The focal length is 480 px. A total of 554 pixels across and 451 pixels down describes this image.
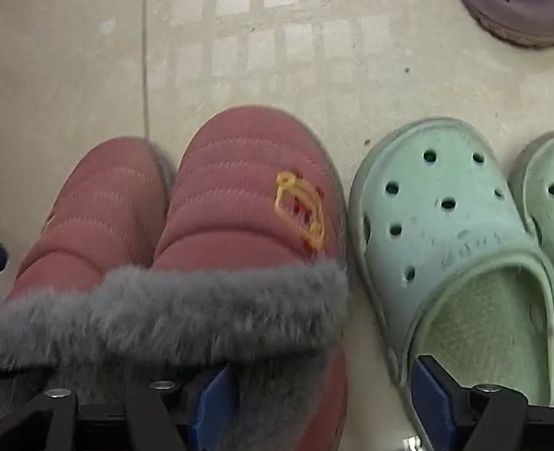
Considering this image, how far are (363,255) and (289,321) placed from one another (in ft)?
0.29

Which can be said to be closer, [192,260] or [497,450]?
[497,450]

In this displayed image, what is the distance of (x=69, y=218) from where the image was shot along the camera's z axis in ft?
0.71

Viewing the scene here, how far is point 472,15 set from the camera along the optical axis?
28.2 cm

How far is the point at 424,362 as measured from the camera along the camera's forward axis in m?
0.12

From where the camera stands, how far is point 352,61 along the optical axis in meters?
0.29

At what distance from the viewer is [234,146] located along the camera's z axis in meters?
0.23

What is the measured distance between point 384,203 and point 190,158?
0.10 m

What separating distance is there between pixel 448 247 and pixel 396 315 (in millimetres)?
37

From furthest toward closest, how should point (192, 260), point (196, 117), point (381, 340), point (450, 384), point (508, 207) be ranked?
1. point (196, 117)
2. point (381, 340)
3. point (508, 207)
4. point (192, 260)
5. point (450, 384)

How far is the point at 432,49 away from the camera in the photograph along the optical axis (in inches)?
10.96

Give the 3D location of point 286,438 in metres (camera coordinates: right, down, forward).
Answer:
(0.002, 0.074, 0.154)

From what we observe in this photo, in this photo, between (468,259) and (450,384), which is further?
(468,259)

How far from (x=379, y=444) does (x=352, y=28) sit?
25.3 centimetres

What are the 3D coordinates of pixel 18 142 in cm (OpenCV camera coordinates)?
(-20.0, -6.5, 32.6)

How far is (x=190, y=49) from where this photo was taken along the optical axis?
31.6 centimetres

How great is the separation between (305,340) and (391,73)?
19.4cm

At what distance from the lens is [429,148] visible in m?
0.22

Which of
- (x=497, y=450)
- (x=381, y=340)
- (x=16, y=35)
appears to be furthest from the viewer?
(x=16, y=35)

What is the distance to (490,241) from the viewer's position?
17.8cm

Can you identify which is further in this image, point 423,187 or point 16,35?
point 16,35

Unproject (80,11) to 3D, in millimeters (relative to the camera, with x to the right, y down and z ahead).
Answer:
(-174, -185, 360)

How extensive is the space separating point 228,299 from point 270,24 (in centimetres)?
22.5
